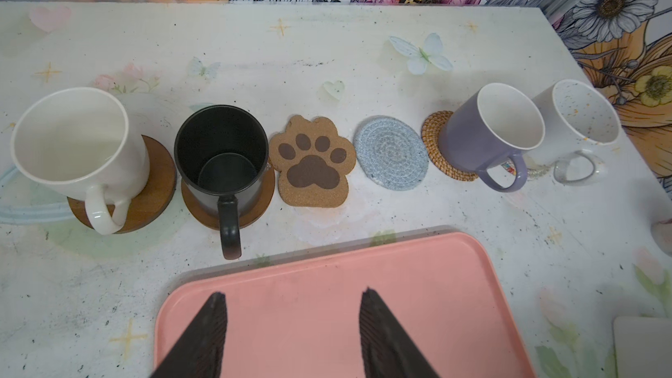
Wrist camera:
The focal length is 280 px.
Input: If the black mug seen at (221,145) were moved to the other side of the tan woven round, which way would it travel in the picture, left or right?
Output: right
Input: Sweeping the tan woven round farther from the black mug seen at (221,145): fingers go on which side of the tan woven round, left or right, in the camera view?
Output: left
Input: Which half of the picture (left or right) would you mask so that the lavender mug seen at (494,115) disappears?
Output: right
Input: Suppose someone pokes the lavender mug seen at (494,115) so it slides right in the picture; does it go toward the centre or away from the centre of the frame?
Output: away from the centre
